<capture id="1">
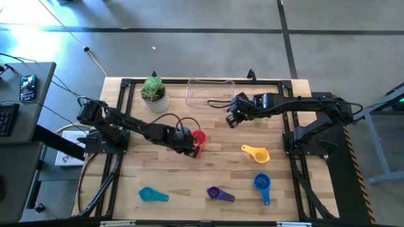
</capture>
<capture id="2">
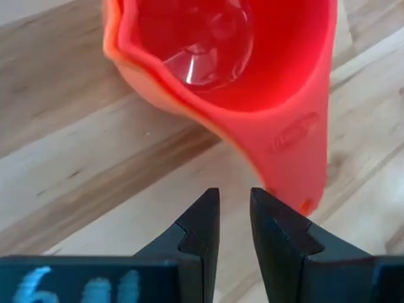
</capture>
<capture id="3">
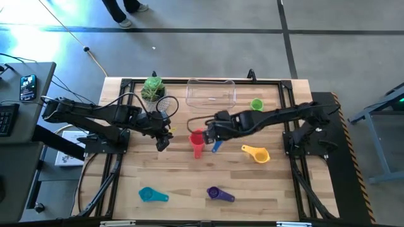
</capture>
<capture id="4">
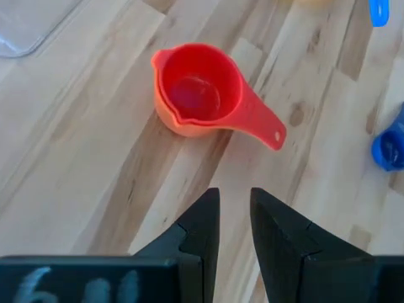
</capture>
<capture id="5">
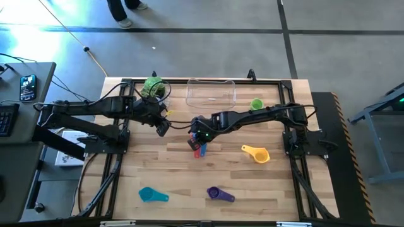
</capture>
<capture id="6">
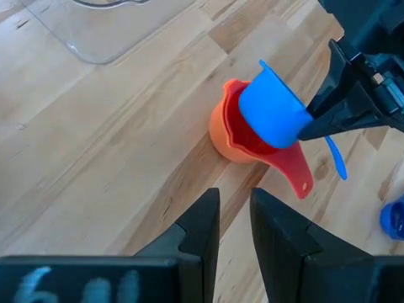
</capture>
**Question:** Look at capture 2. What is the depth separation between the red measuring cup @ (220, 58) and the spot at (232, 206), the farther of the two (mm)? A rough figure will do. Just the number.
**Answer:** 27

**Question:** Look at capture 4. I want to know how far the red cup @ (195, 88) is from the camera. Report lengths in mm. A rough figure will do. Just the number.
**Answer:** 295

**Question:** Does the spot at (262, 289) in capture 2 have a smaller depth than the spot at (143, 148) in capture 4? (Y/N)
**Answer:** Y

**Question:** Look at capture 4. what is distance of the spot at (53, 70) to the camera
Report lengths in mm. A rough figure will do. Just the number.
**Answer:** 278

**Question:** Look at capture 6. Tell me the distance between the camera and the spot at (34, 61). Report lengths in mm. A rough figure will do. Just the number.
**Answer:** 277

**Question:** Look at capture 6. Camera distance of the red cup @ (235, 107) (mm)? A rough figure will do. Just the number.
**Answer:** 266

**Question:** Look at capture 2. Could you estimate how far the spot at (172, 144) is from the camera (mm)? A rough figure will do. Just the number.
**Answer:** 144

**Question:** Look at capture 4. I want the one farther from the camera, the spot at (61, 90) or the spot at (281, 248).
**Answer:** spot at (61, 90)

